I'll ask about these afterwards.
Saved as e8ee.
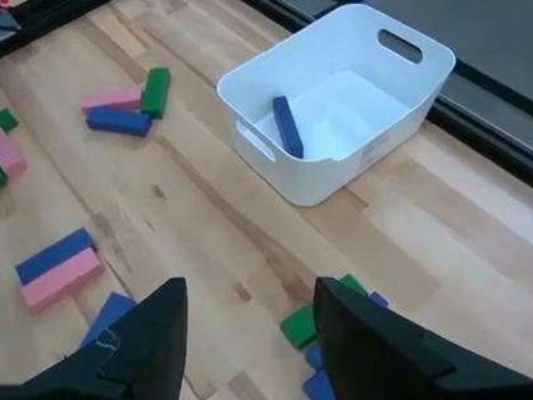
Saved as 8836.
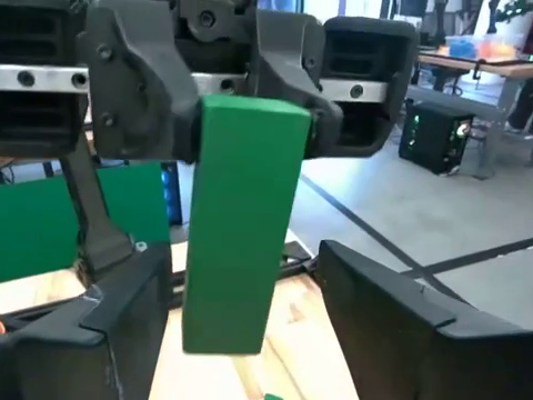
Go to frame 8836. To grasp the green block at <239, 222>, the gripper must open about 24 mm.
